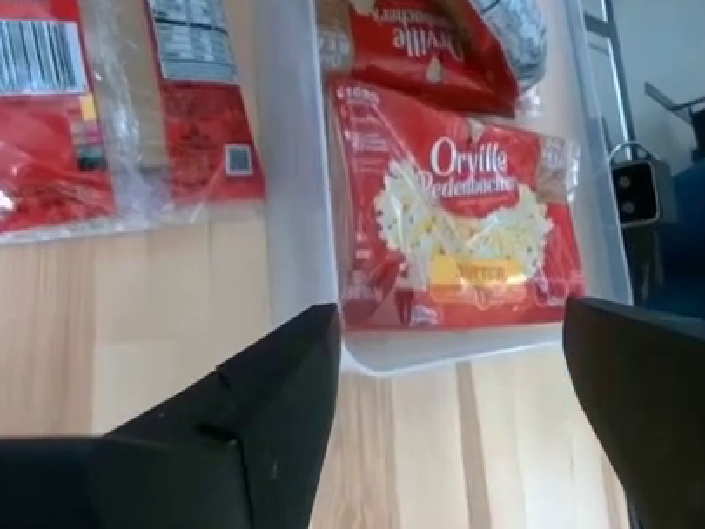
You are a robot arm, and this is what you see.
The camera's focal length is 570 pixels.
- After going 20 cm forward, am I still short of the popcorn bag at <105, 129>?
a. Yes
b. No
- b
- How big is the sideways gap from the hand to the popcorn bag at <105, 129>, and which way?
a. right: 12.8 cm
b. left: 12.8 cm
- b
